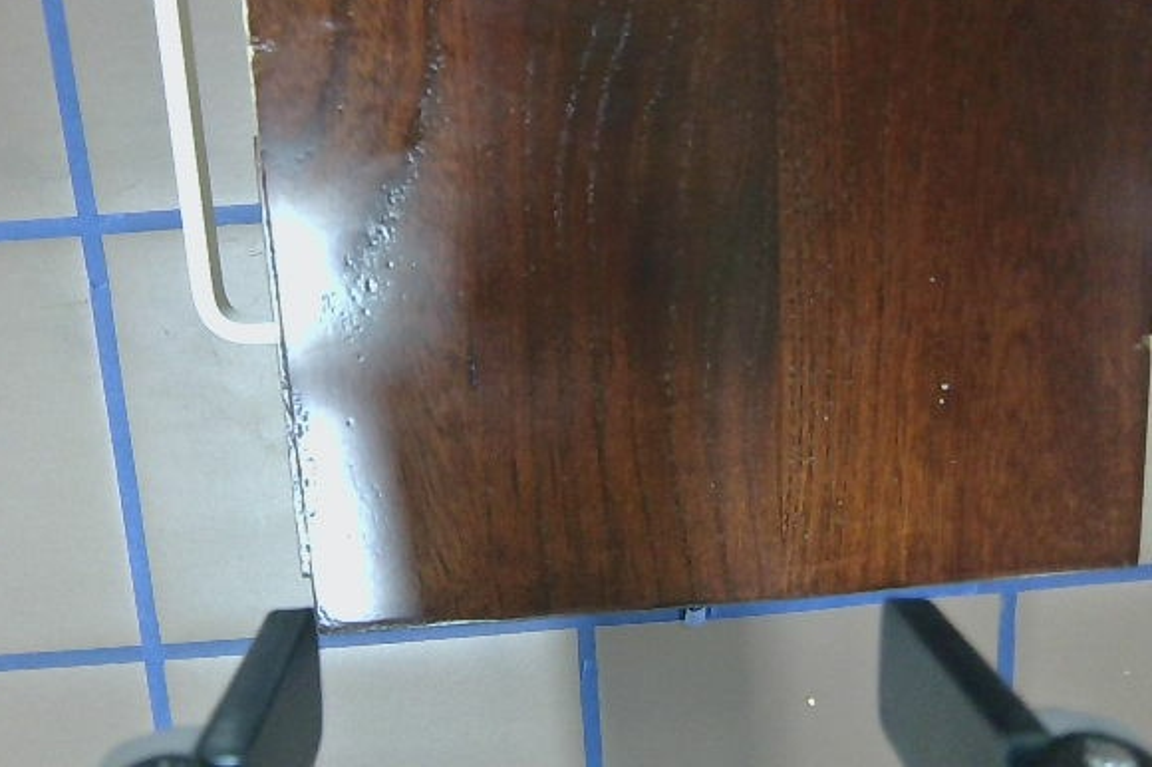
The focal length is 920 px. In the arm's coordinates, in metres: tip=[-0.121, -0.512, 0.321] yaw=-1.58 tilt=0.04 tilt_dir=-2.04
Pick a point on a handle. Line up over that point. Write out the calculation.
Handle: pixel (173, 22)
Where the gripper would land: (551, 435)
Offset right in the picture ~ -0.119 m
Offset up in the picture ~ 0.129 m
Picture right, in the arm's axes = (cos(yaw), sin(yaw)) = (cos(-1.58), sin(-1.58)) = (-0.009, -1.000)
Picture up, in the arm's axes = (-sin(yaw), cos(yaw)) = (1.000, -0.009)
Move = offset right * picture right + offset up * picture up = -0.119 * (-0.009, -1.000) + 0.129 * (1.000, -0.009) = (0.130, 0.118) m
Goal = tip + move = (-0.121, -0.512) + (0.130, 0.118) = (0.009, -0.394) m
Distance to move = sqrt(0.130**2 + 0.118**2) = 0.176 m
Lined up to begin with (within 0.02 m)? 0.176 >= 0.02, so no
